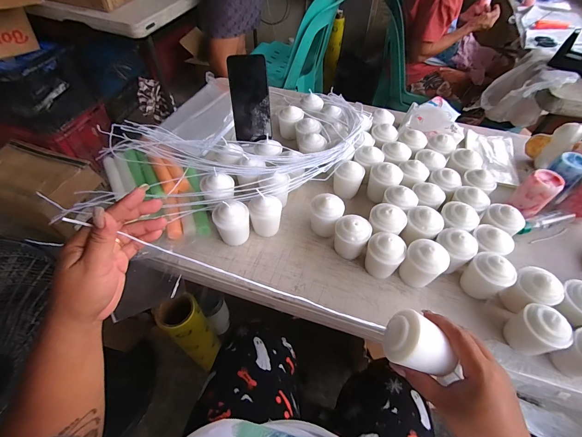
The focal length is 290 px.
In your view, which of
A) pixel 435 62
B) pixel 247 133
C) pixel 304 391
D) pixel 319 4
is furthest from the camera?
pixel 435 62

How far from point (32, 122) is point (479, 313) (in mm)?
1802

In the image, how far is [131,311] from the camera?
20.26 inches

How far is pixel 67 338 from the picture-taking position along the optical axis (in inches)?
10.52

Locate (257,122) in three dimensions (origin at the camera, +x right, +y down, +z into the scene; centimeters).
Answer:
(-6.9, -20.0, 61.3)

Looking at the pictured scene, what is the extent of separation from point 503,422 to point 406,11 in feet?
4.512

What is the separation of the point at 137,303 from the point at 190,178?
244 millimetres

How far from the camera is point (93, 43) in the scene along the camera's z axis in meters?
1.393

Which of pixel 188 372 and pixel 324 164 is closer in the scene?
pixel 324 164

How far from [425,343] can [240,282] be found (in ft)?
0.930

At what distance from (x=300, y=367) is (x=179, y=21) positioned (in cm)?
224.8

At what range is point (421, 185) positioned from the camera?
52.8 cm

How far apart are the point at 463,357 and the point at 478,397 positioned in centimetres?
3.3

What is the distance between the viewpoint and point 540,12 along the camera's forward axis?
48.53 inches

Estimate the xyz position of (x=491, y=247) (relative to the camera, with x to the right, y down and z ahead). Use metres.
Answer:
(0.305, 0.044, 0.447)

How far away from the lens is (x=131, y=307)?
513 mm

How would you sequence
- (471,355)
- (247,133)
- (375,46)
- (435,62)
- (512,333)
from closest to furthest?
(471,355), (512,333), (247,133), (435,62), (375,46)

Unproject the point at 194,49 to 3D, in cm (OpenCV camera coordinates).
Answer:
(-68.6, -119.8, 209.1)

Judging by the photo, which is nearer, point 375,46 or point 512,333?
point 512,333

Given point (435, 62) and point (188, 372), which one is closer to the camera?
point (188, 372)

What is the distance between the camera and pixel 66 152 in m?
1.422

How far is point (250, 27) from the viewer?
1.377 meters

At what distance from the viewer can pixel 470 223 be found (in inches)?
19.00
